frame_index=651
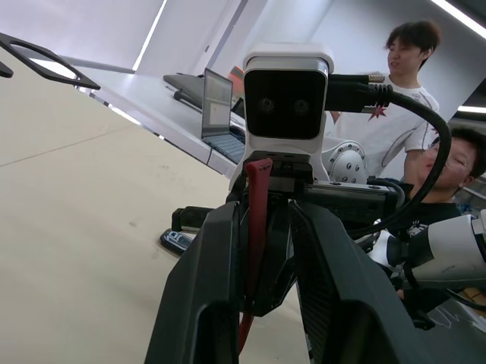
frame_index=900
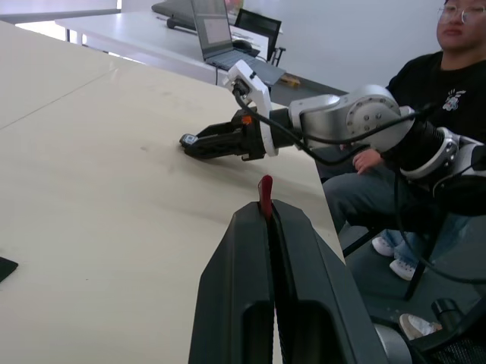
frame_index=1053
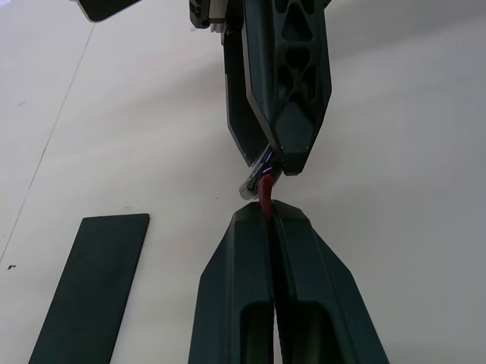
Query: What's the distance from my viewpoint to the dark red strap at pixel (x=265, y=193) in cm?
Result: 8.8
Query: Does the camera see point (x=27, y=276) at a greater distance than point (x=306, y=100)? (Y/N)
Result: Y
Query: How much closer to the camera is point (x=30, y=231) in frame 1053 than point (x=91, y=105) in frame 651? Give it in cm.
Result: 36.9
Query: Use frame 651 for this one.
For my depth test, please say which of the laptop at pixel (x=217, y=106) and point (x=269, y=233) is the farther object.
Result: laptop at pixel (x=217, y=106)
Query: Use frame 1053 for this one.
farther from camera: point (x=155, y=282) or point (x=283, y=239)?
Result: point (x=155, y=282)
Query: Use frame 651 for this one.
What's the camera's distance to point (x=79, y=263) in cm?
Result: 27.5
